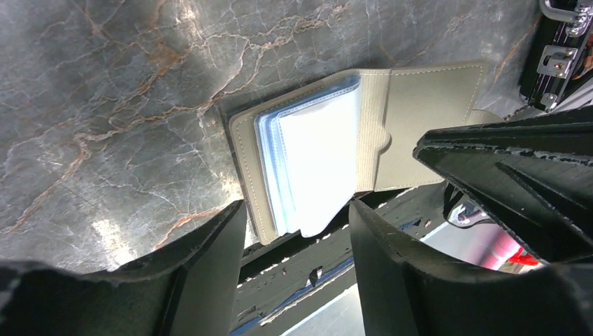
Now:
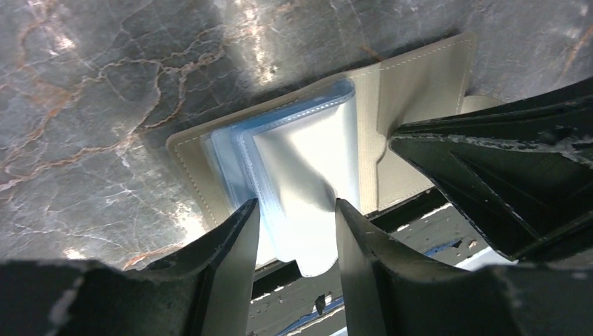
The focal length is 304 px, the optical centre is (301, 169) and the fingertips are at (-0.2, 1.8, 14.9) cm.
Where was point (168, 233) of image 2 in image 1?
[214, 196]
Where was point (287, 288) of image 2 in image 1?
[291, 260]
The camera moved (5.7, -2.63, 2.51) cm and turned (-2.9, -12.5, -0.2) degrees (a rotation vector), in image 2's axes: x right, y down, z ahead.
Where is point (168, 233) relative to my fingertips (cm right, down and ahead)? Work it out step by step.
In image 1: (214, 196)
Lens distortion: small
With the camera's turn undone = (214, 196) rotated by (2.9, 12.5, 0.2) degrees = (283, 180)
Shift in x = 283 - 168 = 115 px
Pixels from centre = 283 - 301 = -18 px
Depth = (focal length · move right - pixels from centre · move ahead) / shift = (304 · 5.7 - (-18) · 2.51) / 115 = (1732.8 - (-45.18)) / 115 = 1777.98 / 115 = 15.5 cm
Right of the camera = (x - centre x) · depth / focal length = (168 - 301) · 15.5 / 304 = -6.8 cm
Down from the camera = (y - centre y) · depth / focal length = (233 - 169) · 15.5 / 304 = 3.3 cm
From the fingertips = (right, down, depth) - fingertips = (-6.8, 3.3, 15.5) - (-0.2, 1.8, 14.9) = (-6.6, 1.5, 0.6) cm
Between the fingers? no
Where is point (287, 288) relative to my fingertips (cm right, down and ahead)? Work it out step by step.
In image 1: (291, 260)
Lens distortion: small
With the camera's turn undone = (291, 260) rotated by (2.9, 12.5, 0.2) degrees = (357, 245)
Shift in x = 357 - 287 = 70 px
Pixels from centre = 357 - 301 = 56 px
Depth = (focal length · move right - pixels from centre · move ahead) / shift = (304 · 5.7 - 56 · 2.51) / 70 = (1732.8 - 140.56) / 70 = 1592.24 / 70 = 22.7 cm
Right of the camera = (x - centre x) · depth / focal length = (287 - 301) · 22.7 / 304 = -1.0 cm
Down from the camera = (y - centre y) · depth / focal length = (288 - 169) · 22.7 / 304 = 8.9 cm
From the fingertips = (right, down, depth) - fingertips = (-1.0, 8.9, 22.7) - (-0.2, 1.8, 14.9) = (-0.8, 7.1, 7.8) cm
Between the fingers? no
